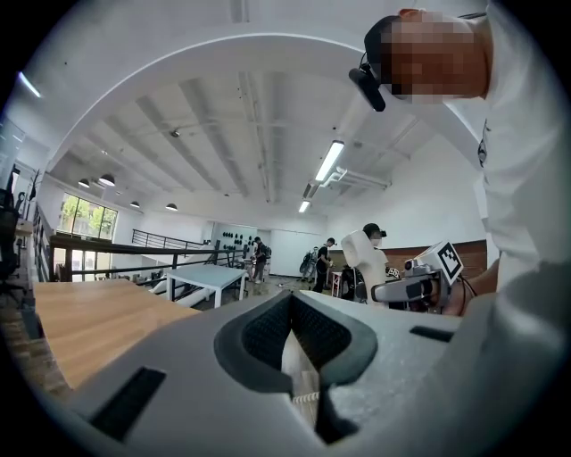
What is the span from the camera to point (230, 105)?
192.8 cm

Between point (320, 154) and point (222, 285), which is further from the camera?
point (320, 154)

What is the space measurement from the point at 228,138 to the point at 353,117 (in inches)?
109.97

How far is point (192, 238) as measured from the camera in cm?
522.2

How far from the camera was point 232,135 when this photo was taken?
2.724 m

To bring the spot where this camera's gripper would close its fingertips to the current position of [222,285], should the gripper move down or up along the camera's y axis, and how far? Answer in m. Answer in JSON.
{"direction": "down", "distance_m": 0.628}

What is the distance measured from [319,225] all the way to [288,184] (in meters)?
2.595

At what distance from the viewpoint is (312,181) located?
307.7cm

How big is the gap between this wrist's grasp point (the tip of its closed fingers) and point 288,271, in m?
6.045

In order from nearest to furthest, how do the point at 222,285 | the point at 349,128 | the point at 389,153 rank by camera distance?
the point at 222,285 < the point at 349,128 < the point at 389,153

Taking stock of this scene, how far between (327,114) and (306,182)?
2448mm

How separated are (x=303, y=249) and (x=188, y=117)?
5967 mm

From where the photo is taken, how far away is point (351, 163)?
2824mm

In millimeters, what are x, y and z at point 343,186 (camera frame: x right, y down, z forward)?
(1710, -1175, 3840)

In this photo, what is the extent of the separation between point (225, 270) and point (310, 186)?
263.1 cm

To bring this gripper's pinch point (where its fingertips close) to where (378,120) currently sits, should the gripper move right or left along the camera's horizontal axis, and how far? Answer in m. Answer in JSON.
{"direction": "right", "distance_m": 1.457}

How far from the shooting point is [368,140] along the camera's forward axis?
2042 mm

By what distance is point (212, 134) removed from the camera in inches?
102.61

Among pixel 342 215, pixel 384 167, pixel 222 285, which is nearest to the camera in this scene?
pixel 222 285

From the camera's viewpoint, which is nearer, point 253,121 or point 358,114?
point 358,114

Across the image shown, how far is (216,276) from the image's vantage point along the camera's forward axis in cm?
169.3

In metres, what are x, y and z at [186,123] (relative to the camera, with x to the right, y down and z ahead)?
(-2.341, -2.378, 2.246)

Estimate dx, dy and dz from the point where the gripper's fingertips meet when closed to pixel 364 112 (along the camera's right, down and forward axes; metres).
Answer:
(1.123, -1.729, 1.360)

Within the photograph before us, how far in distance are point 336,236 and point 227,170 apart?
4592 millimetres

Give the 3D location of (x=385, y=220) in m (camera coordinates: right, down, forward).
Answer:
(2.185, -0.125, 2.615)

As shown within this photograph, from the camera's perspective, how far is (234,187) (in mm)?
5708

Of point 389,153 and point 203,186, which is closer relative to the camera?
point 389,153
